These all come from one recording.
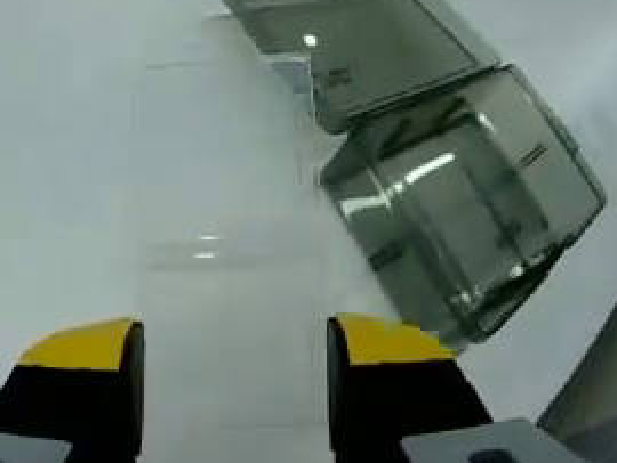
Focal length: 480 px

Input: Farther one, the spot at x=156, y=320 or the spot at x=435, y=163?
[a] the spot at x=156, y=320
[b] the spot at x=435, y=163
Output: b
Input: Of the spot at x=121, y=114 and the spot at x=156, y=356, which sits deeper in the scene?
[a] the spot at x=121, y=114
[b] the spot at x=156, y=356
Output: a
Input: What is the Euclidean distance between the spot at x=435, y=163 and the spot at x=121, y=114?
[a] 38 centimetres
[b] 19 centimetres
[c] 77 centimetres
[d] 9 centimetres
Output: b
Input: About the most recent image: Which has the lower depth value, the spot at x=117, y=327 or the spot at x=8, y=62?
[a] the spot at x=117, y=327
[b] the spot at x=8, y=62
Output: a
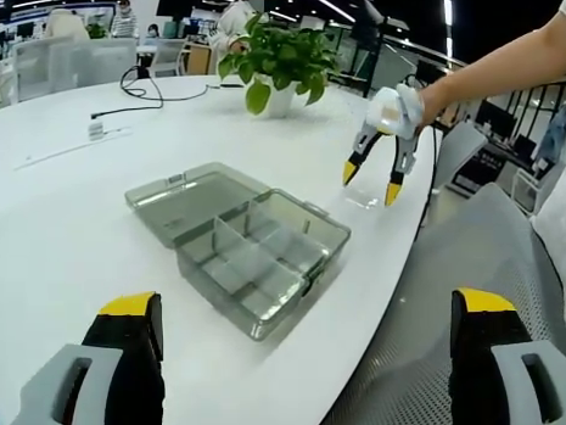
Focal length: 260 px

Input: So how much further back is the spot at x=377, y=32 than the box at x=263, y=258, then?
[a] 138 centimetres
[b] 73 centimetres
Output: a
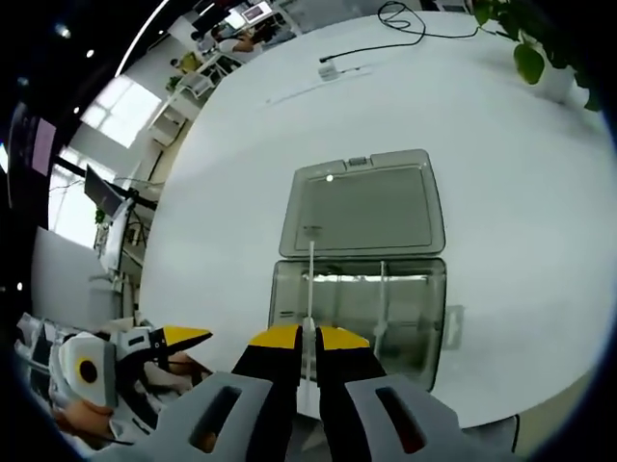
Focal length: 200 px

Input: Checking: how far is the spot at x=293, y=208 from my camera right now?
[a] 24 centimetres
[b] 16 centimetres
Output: a
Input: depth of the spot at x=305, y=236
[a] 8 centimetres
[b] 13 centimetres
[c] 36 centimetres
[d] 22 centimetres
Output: d
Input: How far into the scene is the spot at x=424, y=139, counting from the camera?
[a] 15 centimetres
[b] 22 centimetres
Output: b
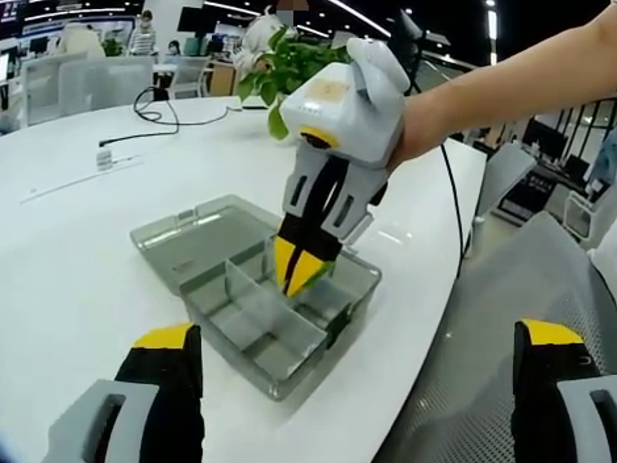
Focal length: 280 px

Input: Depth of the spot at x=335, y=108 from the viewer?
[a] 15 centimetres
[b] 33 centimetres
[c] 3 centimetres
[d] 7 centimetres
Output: a
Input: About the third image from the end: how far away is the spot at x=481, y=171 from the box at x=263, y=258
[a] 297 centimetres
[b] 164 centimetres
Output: a
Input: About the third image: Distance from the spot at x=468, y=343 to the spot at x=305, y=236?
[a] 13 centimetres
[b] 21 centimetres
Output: b
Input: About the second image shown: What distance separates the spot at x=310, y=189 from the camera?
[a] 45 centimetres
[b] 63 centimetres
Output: a
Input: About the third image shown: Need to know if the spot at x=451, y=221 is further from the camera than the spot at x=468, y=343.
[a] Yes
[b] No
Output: a
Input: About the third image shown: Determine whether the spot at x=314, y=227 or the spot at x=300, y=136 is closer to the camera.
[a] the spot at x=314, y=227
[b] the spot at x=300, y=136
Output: a
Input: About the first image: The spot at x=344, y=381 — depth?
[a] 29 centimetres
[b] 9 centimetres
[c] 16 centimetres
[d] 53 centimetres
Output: b
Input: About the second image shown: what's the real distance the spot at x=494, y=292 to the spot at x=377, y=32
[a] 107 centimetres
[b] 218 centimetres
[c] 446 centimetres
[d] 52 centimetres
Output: b
